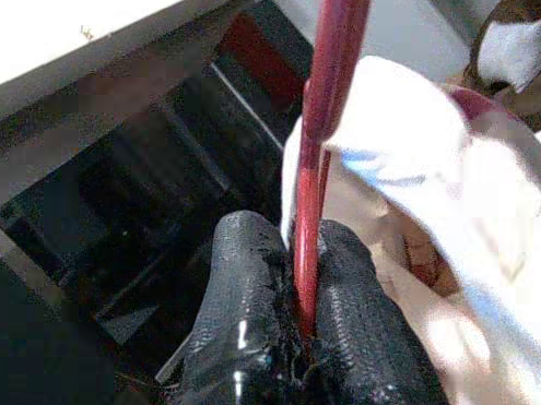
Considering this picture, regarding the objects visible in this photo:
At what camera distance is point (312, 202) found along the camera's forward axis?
7.6cm

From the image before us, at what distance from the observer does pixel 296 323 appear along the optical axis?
0.068m

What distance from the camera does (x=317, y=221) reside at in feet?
0.251

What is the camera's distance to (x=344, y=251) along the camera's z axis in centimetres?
7.9

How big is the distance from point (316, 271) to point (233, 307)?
0.017 meters

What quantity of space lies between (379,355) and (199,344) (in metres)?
0.025

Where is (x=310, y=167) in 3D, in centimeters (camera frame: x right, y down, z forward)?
(0.7, -0.6, 7.5)

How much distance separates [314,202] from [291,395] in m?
0.032

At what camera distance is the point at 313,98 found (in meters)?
0.063

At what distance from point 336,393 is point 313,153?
0.036 m

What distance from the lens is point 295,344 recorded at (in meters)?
0.061

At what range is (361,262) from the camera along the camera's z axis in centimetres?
7.7

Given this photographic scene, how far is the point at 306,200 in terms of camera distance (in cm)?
7.6

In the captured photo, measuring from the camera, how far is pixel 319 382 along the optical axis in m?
0.061

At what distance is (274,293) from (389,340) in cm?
1.7

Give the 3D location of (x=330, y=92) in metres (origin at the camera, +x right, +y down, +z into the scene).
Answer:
(0.008, -0.015, 0.061)

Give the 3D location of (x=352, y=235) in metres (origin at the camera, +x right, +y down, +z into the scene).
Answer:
(0.016, 0.007, 0.089)
